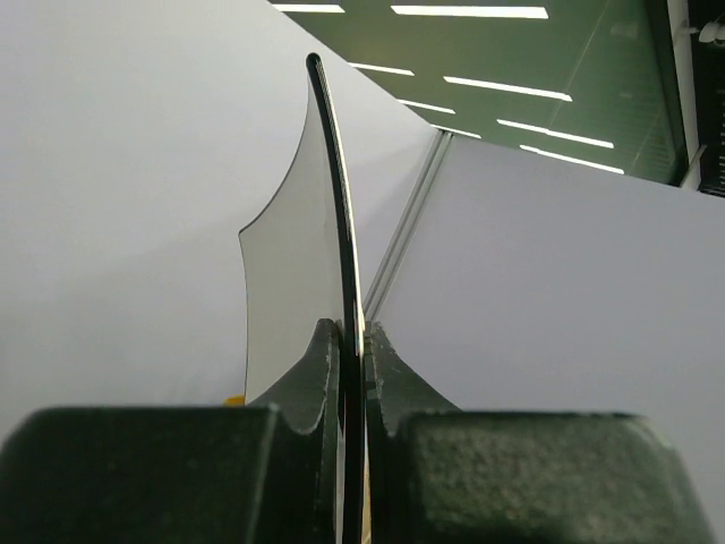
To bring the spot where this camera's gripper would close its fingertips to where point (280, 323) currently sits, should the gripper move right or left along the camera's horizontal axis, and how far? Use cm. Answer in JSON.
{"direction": "left", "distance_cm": 3.9}

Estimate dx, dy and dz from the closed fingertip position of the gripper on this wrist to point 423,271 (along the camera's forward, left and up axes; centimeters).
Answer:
(83.9, -13.4, 3.0)

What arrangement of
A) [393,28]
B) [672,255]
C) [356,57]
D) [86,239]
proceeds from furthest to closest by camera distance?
[356,57] → [393,28] → [672,255] → [86,239]

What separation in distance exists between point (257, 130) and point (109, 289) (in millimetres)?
325

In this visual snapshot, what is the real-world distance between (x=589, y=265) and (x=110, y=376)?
83.2 cm

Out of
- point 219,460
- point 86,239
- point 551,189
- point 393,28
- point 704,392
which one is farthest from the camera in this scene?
point 393,28

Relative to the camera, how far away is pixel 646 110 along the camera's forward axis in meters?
2.670

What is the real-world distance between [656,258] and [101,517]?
88.8cm

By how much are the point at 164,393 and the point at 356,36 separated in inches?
100.84

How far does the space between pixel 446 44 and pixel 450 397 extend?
2334mm

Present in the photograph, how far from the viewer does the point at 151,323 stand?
68.7 cm

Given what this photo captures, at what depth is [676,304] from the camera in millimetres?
714

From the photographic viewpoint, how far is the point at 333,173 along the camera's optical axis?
4.88 inches

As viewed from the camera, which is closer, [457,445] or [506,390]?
[457,445]

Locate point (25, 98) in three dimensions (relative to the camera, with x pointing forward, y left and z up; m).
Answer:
(0.486, 0.376, 0.198)

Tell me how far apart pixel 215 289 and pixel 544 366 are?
1.967 feet

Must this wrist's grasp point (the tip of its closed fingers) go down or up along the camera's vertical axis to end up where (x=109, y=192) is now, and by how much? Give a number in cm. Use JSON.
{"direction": "up", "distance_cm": 13.1}

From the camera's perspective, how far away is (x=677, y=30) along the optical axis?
220.8cm

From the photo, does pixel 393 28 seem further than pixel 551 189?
Yes

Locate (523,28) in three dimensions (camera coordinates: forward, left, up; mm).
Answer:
(2336, -854, 1322)

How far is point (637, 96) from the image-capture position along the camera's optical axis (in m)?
2.584

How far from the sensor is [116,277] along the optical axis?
0.623 metres

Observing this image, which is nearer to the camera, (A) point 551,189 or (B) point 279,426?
(B) point 279,426

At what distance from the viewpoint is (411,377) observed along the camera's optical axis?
95mm

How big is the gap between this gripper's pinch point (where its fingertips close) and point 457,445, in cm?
11.8

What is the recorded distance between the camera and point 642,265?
75.7 centimetres

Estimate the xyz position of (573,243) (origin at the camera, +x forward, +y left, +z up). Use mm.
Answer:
(830, -396, 63)
